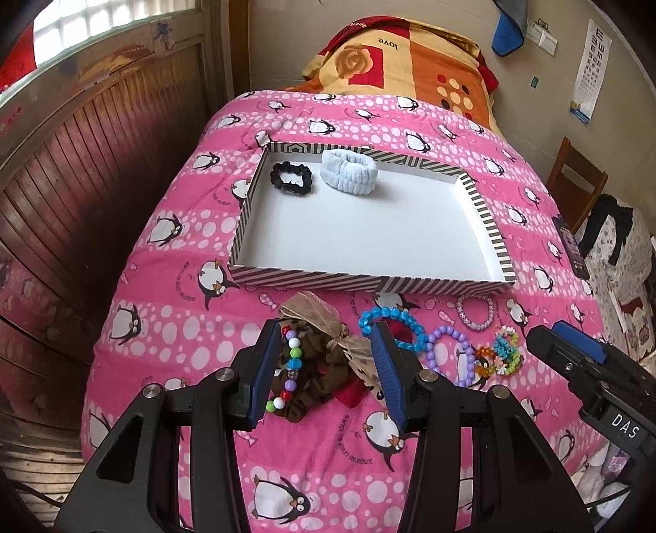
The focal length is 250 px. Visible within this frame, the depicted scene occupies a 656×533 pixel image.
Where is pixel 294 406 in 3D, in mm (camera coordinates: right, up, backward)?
(-24, -111, -181)

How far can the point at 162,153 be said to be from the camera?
1.452 feet

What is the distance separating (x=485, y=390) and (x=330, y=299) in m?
0.202

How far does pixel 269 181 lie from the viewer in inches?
13.36

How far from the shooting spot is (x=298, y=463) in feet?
0.550

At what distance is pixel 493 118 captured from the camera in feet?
1.710

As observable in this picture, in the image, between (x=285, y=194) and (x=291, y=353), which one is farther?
(x=285, y=194)

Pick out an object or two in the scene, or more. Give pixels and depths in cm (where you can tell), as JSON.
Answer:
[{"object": "striped tray", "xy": [328, 281], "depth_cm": 23.9}, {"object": "multicoloured bead bracelet", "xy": [289, 371]}, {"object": "bed", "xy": [172, 328], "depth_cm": 21.8}]

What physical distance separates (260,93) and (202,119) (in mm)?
212

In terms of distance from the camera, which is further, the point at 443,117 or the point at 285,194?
the point at 443,117

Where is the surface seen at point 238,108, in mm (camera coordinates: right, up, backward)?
(-184, 341, -440)

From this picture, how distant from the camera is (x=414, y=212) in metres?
0.335

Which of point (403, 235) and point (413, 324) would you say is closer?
point (413, 324)

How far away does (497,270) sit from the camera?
27.8 centimetres

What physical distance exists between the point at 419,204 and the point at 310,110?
0.314 metres

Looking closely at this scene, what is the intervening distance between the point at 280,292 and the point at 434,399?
0.208 meters

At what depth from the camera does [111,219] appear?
12.69 inches

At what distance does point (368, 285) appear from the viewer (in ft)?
0.797
